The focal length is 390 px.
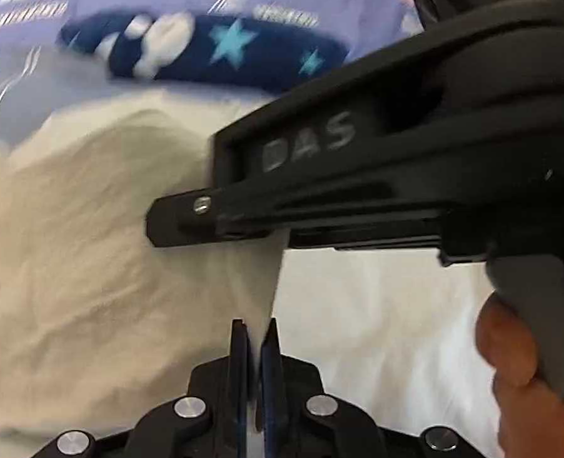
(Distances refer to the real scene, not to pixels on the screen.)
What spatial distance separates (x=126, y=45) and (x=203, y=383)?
0.439m

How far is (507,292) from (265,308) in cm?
7.0

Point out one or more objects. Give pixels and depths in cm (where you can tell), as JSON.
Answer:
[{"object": "cream T-shirt", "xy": [42, 265]}, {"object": "navy star-patterned roll", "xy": [212, 50], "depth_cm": 40.8}]

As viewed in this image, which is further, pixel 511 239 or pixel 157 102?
pixel 157 102

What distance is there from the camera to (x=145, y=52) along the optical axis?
40.4 cm

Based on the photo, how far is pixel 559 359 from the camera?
0.065 meters

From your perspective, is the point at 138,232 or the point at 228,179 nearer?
the point at 228,179

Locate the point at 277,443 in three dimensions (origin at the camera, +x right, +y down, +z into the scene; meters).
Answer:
(0.000, 0.044, 0.070)

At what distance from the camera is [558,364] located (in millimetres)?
66

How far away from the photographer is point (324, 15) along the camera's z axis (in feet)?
2.891

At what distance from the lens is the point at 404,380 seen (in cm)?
20.8

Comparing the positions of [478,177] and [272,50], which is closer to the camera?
[478,177]

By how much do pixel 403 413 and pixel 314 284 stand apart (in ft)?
0.327

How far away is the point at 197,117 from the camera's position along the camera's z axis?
353mm

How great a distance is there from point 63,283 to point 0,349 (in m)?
0.044

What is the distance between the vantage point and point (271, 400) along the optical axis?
0.081m

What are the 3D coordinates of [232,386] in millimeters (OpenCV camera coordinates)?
(-11, 37, 85)

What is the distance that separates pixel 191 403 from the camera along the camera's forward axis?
0.250ft
